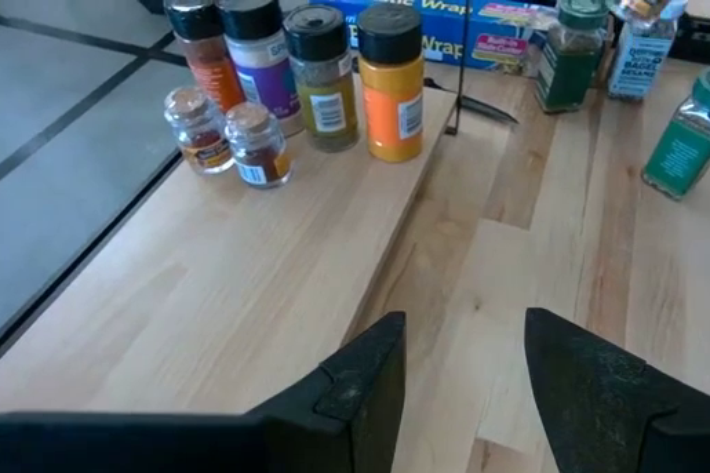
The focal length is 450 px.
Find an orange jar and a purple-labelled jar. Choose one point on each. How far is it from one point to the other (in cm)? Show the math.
Orange jar: pixel (388, 21), depth ≈ 29.6 cm
Purple-labelled jar: pixel (266, 94), depth ≈ 35.3 cm
Offset across the image ≈ 10.4 cm
Depth offset = 35.3 - 29.6 = 5.7 cm
Total distance = sqrt(offset across the image^2 + depth offset^2) = sqrt(10.4^2 + 5.7^2) = 11.9 cm
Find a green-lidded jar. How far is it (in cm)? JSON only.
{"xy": [707, 117], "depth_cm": 34.9}
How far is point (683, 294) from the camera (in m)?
0.353
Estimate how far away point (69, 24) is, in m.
2.145
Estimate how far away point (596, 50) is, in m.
0.428
